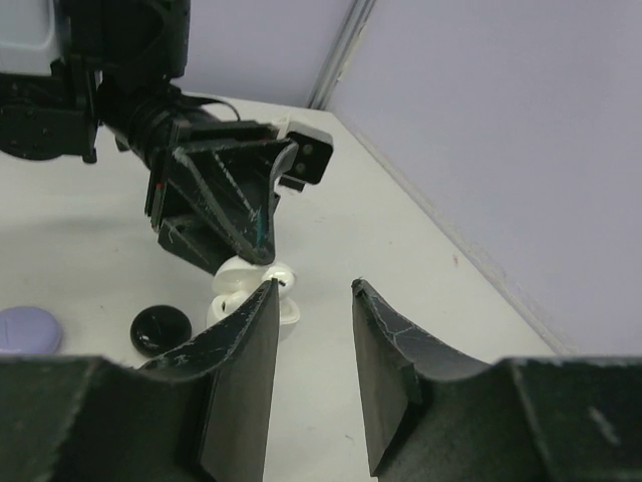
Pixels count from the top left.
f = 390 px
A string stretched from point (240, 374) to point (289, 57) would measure 0.81 m.
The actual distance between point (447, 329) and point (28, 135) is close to 0.47 m.
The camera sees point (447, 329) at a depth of 0.51 m.
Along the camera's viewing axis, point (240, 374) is 0.07 m out.
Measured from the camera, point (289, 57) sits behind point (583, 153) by 0.26 m.
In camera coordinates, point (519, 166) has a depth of 0.59 m.
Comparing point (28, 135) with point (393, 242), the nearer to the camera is point (28, 135).
